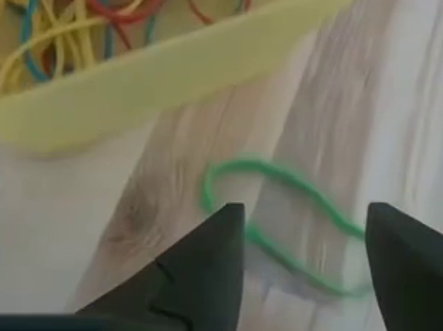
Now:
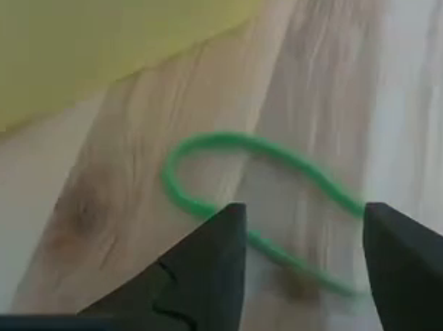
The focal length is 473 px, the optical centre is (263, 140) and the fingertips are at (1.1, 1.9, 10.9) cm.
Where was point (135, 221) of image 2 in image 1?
[176, 223]
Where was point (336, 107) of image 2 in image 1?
[338, 142]
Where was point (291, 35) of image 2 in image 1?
[306, 81]
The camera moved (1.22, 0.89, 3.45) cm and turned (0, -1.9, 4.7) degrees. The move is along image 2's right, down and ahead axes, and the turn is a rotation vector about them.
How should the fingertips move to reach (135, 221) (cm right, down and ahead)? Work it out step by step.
Match in image 1: (176, 223)
Lens distortion: small
Without the rotation = (176, 223) rotated by (0, 1.9, -4.7) degrees = (199, 229)
Disparity in x = 199 - 135 = 64 px
Pixels from centre = 199 - 263 = -64 px
Depth = (focal length × move right - pixels from centre × move ahead) / disparity = (473 × 1.22 - (-64) × 3.45) / 64 = (577.06 - (-220.8)) / 64 = 797.86 / 64 = 12.5 cm
Right of the camera = (x - centre x) × depth / focal length = (135 - 263) × 12.5 / 473 = -3.4 cm
Down from the camera = (y - centre y) × depth / focal length = (221 - 140) × 12.5 / 473 = 2.1 cm
Offset = (right, down, depth) - fingertips = (-3.4, 2.1, 12.5) - (1.1, 1.9, 10.9) = (-4.5, 0.2, 1.6) cm
Would closing now pinch that exact spot? maybe
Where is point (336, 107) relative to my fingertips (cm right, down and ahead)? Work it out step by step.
Match in image 1: (338, 142)
Lens distortion: small
Without the rotation = (338, 142) rotated by (0, 1.9, -4.7) degrees = (354, 135)
Disparity in y = 135 - 107 = 28 px
Pixels from centre = 135 - 140 = -5 px
Depth = (focal length × move down - pixels from centre × move ahead) / disparity = (473 × 0.89 - (-5) × 3.45) / 28 = (420.97 - (-17.25)) / 28 = 438.22 / 28 = 15.7 cm
Right of the camera = (x - centre x) × depth / focal length = (336 - 263) × 15.7 / 473 = 2.4 cm
Down from the camera = (y - centre y) × depth / focal length = (107 - 140) × 15.7 / 473 = -1.1 cm
Offset = (right, down, depth) - fingertips = (2.4, -1.1, 15.7) - (1.1, 1.9, 10.9) = (1.3, -3.0, 4.8) cm
Would closing now pinch that exact spot? no
